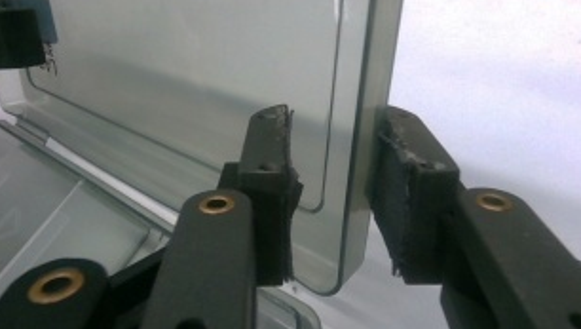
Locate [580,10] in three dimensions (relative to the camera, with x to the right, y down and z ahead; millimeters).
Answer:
(121, -64, 166)

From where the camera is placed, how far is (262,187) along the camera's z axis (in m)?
0.076

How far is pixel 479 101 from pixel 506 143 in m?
0.022

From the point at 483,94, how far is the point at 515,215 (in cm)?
10.7

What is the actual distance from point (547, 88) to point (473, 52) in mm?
34

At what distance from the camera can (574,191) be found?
12.9cm

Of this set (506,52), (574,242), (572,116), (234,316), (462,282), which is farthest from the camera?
(506,52)

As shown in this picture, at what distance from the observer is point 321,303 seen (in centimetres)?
13.8

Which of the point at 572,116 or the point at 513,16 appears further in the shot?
the point at 513,16

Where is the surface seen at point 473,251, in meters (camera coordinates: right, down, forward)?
(0.028, 0.014, 0.063)

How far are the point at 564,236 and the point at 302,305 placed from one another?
8.4cm

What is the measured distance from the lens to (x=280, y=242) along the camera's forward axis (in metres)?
0.077

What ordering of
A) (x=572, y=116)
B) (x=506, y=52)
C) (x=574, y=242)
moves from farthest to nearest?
(x=506, y=52) → (x=572, y=116) → (x=574, y=242)

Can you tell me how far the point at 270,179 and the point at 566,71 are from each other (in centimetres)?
13.9

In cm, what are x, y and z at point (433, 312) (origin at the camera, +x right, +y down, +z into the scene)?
(4.3, 4.5, 12.5)

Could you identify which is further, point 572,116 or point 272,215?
point 572,116

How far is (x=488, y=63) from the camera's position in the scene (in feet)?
0.547

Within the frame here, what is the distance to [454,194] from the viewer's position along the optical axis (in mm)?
75

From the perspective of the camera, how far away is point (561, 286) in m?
0.052

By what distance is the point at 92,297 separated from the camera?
0.186 ft

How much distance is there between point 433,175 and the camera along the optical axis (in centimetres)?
7.4

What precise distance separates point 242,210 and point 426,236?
0.035m

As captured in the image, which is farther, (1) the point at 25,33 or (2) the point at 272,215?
(1) the point at 25,33
